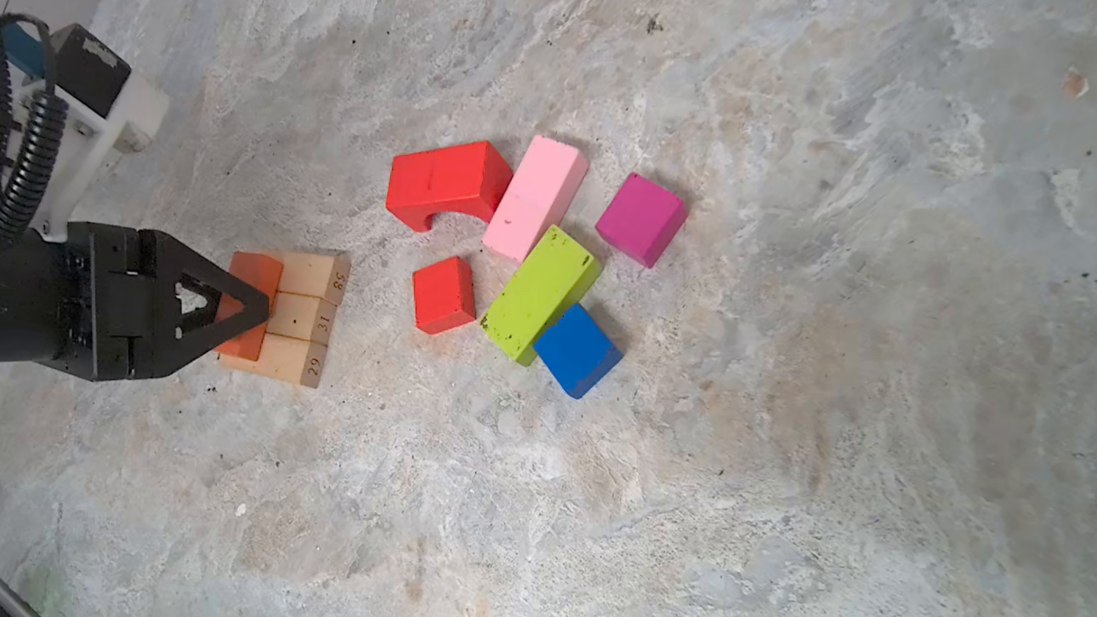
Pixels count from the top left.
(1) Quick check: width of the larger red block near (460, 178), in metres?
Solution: 0.034
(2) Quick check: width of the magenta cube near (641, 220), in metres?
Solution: 0.032
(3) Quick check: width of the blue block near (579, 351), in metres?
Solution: 0.032
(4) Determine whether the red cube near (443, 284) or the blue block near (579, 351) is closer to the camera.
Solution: blue block
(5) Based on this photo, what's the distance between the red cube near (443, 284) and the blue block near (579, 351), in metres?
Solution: 0.088
